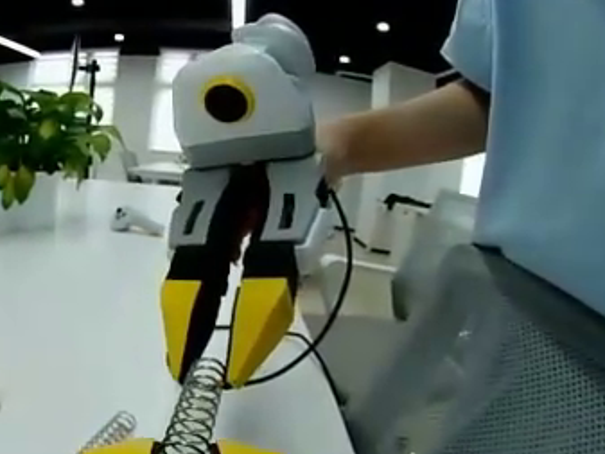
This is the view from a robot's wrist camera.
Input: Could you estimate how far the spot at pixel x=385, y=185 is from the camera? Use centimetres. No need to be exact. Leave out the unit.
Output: 458
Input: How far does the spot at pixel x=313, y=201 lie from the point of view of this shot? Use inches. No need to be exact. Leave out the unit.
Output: 8
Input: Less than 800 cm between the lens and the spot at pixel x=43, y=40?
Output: Yep
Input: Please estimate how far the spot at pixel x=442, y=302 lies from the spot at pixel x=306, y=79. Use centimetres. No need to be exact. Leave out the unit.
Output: 19
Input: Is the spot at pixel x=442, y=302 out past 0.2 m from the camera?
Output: Yep
